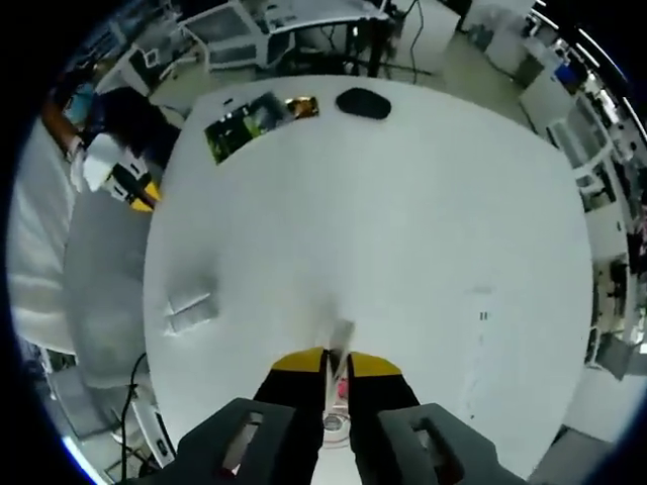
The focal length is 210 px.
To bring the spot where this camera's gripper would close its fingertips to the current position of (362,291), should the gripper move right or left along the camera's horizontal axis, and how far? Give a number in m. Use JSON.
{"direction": "right", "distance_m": 0.023}

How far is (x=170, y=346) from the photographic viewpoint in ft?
0.842

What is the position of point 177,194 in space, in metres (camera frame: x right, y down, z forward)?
(-0.289, -0.105, 0.299)

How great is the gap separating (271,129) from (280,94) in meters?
0.107

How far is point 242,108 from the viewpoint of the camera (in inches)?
12.93

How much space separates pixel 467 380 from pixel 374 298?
0.226m

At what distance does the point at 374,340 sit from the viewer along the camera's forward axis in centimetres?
27.1

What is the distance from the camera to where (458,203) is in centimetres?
30.6

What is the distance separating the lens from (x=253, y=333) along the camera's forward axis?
26.8cm

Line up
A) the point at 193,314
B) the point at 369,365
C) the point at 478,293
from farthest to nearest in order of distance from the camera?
the point at 478,293 → the point at 193,314 → the point at 369,365

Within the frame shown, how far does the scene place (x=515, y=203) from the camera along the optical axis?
31.3cm

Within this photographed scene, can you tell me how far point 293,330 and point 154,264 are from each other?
0.921 feet

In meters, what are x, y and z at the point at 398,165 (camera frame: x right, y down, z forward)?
(0.099, -0.139, 0.313)

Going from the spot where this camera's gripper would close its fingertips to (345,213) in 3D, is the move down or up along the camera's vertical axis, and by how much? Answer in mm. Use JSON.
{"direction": "up", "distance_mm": 109}

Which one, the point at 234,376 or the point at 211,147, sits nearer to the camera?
the point at 234,376

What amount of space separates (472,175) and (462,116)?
6.47 inches

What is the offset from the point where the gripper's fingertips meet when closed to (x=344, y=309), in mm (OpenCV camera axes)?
(-1, 21, 149)

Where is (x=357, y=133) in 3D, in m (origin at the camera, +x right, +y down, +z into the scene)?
(0.035, -0.199, 0.321)

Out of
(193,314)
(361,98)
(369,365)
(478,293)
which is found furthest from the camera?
(361,98)

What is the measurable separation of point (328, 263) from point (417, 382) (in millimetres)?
224

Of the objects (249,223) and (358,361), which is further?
(249,223)

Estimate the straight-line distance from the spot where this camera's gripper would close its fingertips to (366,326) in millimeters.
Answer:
155

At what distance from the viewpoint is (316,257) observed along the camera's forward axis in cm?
28.7

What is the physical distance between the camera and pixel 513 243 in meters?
0.299

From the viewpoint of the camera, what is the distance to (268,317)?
0.272 m

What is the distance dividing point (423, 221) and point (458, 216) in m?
0.069

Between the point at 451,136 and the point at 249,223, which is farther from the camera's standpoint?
the point at 451,136
